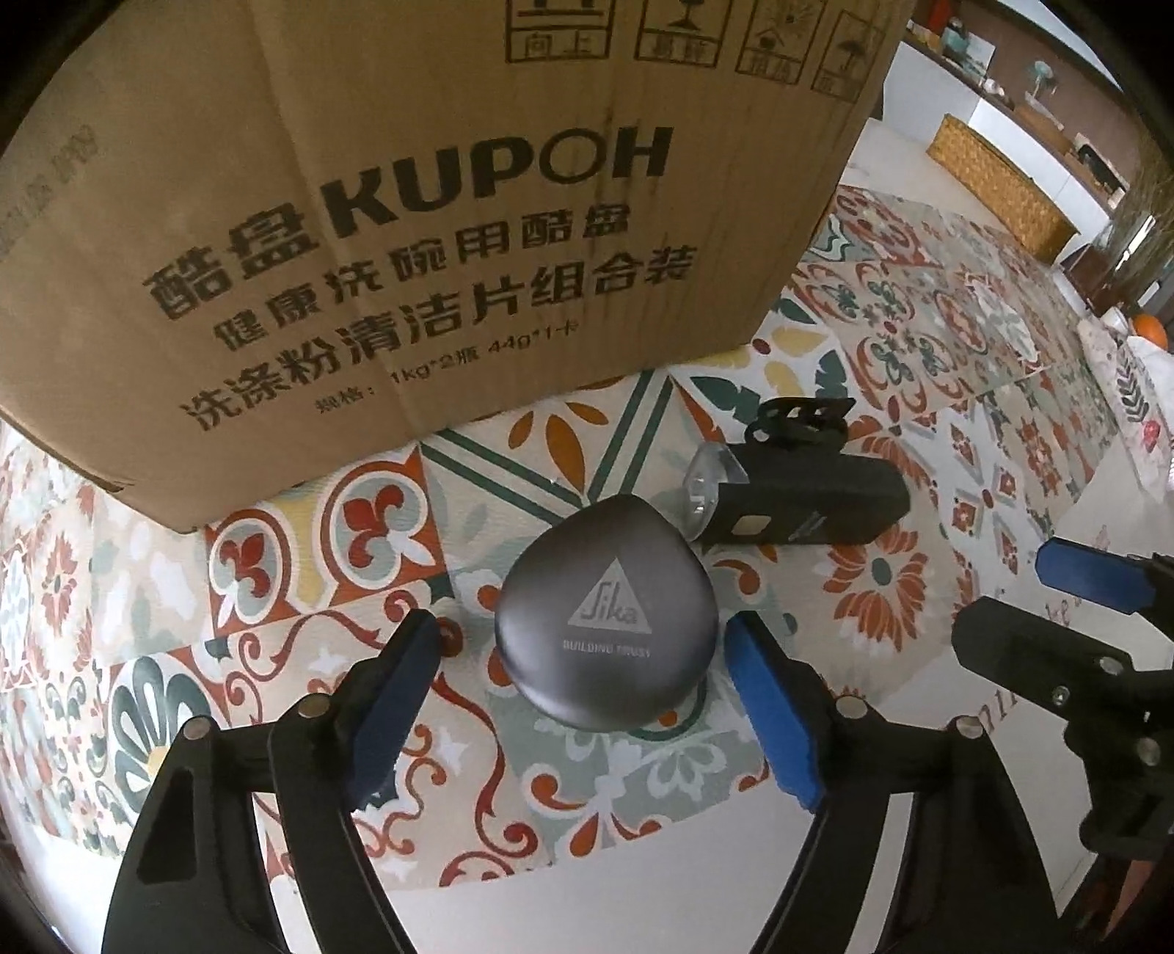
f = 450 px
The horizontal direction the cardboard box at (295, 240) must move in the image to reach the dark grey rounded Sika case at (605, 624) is right.
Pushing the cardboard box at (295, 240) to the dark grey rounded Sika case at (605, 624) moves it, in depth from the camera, farther
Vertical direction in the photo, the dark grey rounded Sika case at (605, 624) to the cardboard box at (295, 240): up.
